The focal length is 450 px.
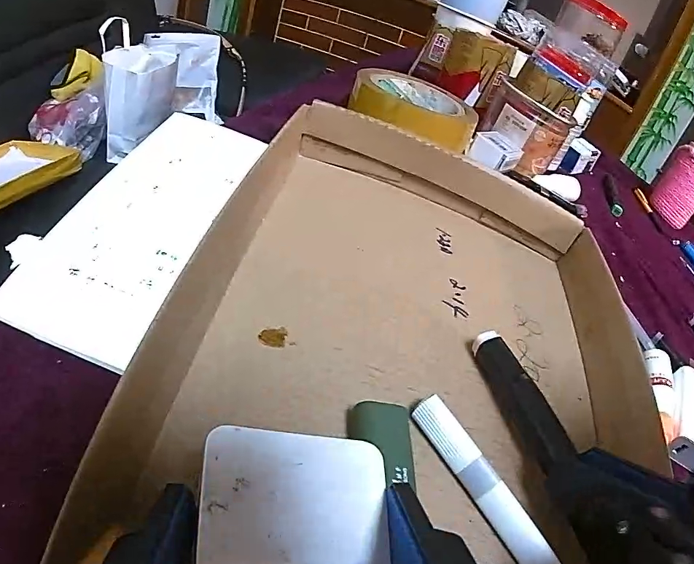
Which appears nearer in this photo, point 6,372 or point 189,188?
point 6,372

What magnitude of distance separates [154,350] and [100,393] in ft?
0.13

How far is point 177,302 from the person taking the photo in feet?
0.43

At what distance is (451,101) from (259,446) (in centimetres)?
36.0

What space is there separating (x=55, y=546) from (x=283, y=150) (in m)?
0.21

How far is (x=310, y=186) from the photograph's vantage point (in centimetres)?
25.9

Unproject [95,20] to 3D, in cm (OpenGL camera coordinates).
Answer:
(-61.0, 73.7, -90.6)

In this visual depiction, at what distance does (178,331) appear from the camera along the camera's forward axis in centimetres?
13.5

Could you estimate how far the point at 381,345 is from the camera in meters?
0.19

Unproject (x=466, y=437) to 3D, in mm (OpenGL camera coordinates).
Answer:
(45, -55, -152)

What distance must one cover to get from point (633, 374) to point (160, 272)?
232 mm

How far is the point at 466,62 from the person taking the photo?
404 mm

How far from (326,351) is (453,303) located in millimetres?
79

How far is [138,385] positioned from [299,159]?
7.89 inches

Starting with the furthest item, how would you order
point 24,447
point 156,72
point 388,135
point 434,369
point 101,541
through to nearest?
point 156,72
point 388,135
point 434,369
point 24,447
point 101,541

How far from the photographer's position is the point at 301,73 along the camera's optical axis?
3.773 feet

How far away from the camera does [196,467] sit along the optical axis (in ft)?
0.41

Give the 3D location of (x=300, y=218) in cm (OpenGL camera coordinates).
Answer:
(-2.4, 3.3, -23.3)

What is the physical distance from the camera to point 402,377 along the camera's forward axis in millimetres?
177

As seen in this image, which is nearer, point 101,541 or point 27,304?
point 101,541

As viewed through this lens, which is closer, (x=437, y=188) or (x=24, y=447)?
(x=24, y=447)

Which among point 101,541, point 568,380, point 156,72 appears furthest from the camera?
point 156,72

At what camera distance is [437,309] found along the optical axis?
213mm
